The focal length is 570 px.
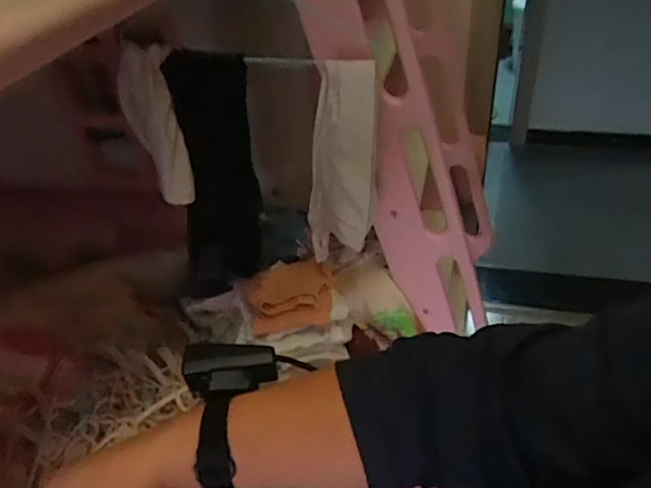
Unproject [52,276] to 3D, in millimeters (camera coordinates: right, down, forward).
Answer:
(-787, 95, 1652)

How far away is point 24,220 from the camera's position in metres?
1.99

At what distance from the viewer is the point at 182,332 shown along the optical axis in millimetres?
1274

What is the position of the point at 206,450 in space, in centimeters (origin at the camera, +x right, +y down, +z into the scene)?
(-8.0, 13.9, 38.7)

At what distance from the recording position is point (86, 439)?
0.99 m

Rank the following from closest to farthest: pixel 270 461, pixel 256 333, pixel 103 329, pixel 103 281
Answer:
pixel 270 461 → pixel 256 333 → pixel 103 329 → pixel 103 281

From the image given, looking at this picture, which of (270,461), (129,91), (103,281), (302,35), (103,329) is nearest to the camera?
(270,461)

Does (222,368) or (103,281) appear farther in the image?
(103,281)

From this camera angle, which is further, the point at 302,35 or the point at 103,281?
the point at 103,281

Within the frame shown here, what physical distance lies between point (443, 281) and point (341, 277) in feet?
0.80

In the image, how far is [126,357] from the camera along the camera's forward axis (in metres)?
1.16

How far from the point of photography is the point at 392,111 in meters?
0.98

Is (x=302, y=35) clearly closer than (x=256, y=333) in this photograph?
Yes

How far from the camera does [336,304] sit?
3.952 feet

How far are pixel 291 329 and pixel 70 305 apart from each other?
0.69m

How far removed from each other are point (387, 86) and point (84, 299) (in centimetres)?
93.7

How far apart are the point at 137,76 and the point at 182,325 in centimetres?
61.4

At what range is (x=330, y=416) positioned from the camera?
403mm

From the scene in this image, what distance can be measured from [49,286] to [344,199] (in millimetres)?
1020

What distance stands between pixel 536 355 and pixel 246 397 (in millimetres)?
202

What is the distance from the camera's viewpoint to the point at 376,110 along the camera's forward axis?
3.229 feet

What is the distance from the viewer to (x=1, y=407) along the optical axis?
3.483 ft

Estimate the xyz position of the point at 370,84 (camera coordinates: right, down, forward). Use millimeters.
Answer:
(74, -259, 933)
